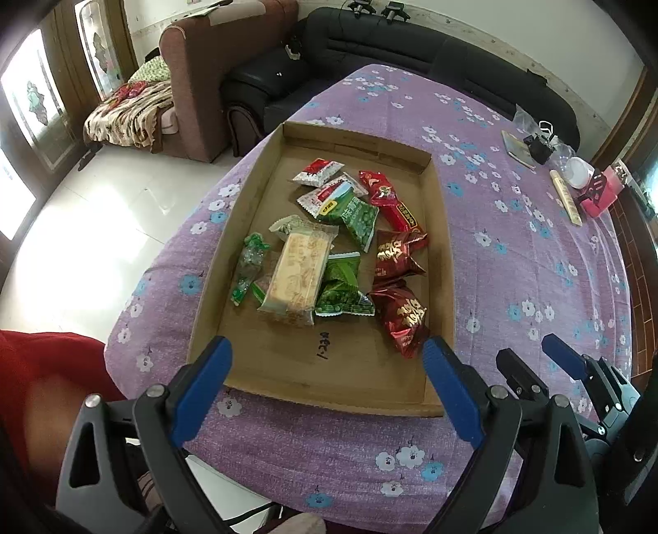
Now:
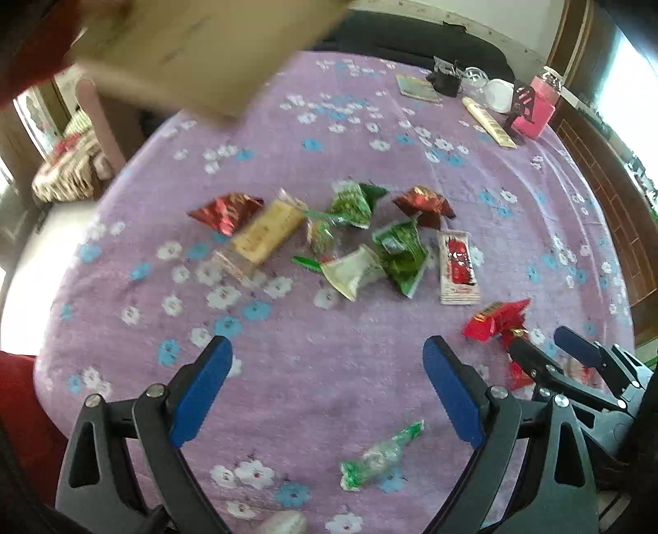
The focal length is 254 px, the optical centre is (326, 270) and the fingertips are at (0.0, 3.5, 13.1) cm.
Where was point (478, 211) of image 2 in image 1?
[554, 279]
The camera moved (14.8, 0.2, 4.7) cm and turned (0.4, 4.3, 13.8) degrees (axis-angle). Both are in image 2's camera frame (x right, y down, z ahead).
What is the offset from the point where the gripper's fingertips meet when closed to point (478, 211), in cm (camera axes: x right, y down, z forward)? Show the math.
Match in image 1: (554, 279)
Lens distortion: too large to triangulate
Depth ≈ 24.8 cm
Right of the camera ≈ 17.5 cm
Down from the camera ≈ -6.8 cm
From the fingertips = (right, down, depth) − fingertips = (17.5, -6.8, 24.8) − (0.0, 3.5, 13.1) = (17.5, -10.3, 11.7) cm
Would closing now pinch that exact spot? no
